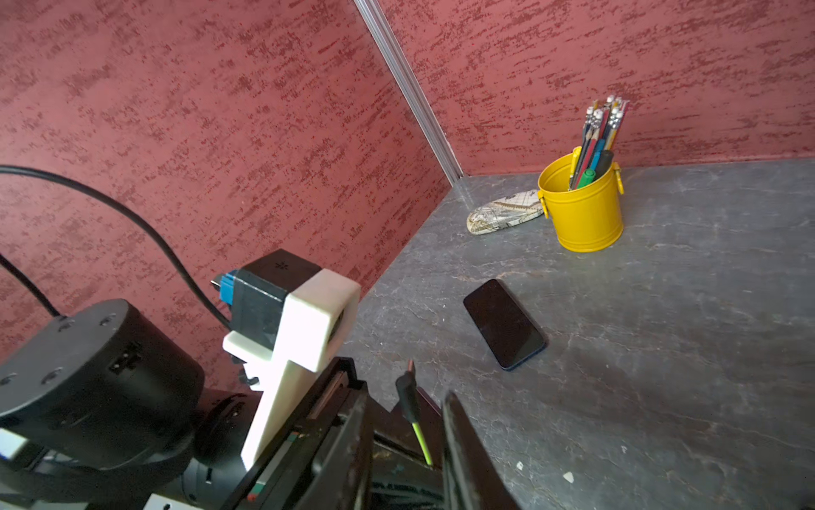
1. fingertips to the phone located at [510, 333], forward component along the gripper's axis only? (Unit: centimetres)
26.3 cm
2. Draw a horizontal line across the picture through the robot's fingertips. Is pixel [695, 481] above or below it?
below
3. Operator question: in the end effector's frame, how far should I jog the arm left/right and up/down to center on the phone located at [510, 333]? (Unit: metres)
0.156 m to the right, 0.202 m down
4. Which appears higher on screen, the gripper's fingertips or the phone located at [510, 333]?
the phone located at [510, 333]
